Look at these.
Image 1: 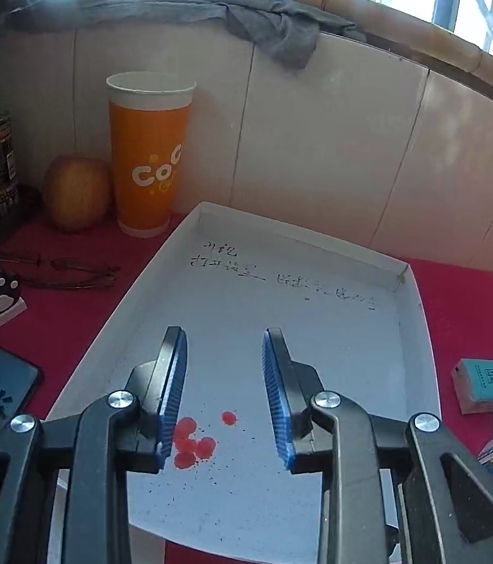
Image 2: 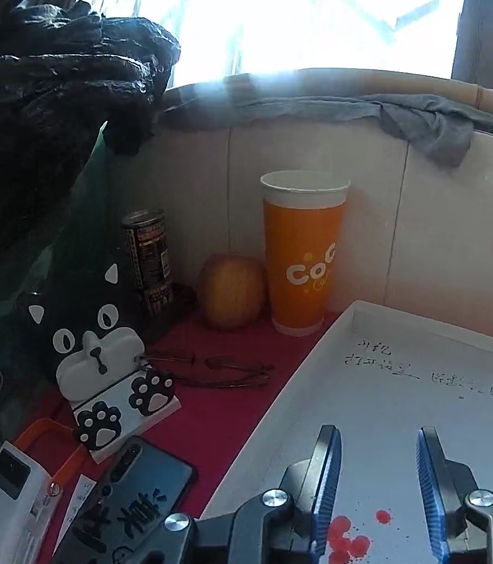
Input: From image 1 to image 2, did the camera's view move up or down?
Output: up
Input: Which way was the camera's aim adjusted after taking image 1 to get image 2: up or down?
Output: up
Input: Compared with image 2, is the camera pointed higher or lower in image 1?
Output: lower
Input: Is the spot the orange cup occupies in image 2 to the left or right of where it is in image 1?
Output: right
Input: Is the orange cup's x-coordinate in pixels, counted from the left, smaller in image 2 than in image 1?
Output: no
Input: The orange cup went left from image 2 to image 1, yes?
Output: yes
